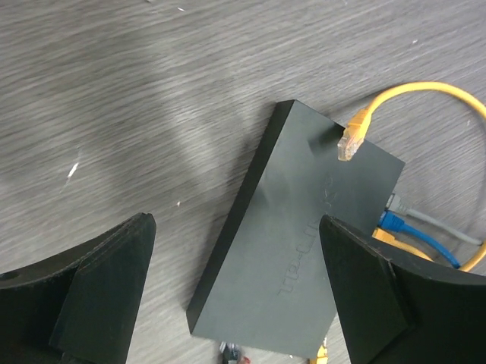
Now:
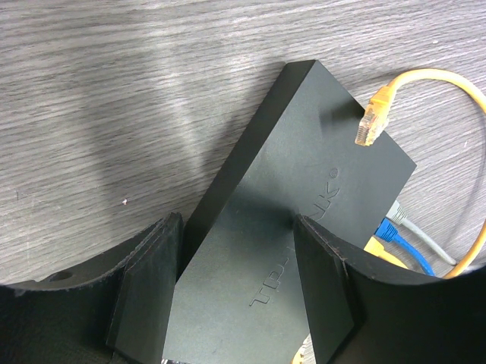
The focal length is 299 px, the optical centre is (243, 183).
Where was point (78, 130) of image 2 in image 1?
[141, 156]
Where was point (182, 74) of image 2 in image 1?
[208, 105]
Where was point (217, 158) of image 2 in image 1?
[242, 164]
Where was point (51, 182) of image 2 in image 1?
[127, 194]
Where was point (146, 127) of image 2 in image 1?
[187, 147]
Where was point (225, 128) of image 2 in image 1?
[245, 140]
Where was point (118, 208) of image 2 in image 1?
[173, 210]
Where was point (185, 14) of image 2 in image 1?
[204, 63]
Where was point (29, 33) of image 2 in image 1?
[107, 97]
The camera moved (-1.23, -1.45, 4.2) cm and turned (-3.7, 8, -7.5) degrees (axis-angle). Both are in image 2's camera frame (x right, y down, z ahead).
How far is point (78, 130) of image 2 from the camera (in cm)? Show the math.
Same point in image 1: (141, 156)
Lens distortion: small
Without the rotation = (141, 156) rotated by (3.7, -8, 7.5) degrees = (97, 117)
Disparity in x = 97 - 78 = 19 px
Pixels from centre = 97 - 243 = -146 px
Depth = (focal length * move right - pixels from centre * move ahead) / disparity = (299 * (-1.23) - (-146) * 4.2) / 19 = (-367.77 - (-613.2)) / 19 = 245.43 / 19 = 12.9 cm
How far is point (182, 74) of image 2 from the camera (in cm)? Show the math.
Same point in image 1: (208, 105)
Lens distortion: small
Without the rotation = (208, 105) rotated by (3.7, -8, 7.5) degrees = (176, 75)
Disparity in x = 176 - 182 = -6 px, too small to triangulate
Estimated depth: about 13.4 cm
